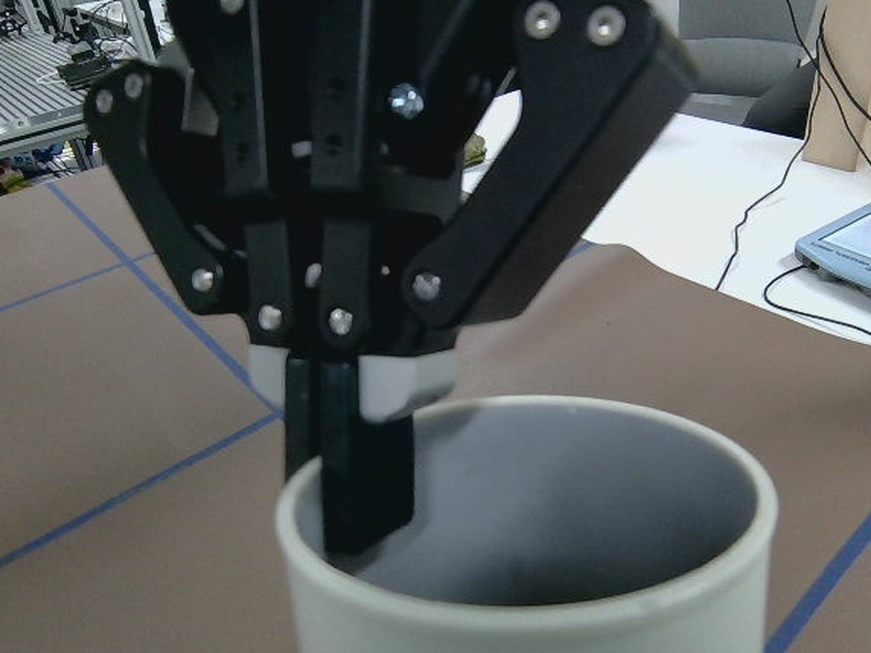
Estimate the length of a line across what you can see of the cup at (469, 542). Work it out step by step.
Physical size ~ 8.9 cm
Edges: (279, 542), (771, 542)
Size in pixels = 771 - 279 = 492 px
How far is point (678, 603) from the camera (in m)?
0.104
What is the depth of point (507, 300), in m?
0.147
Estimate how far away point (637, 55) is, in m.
0.120
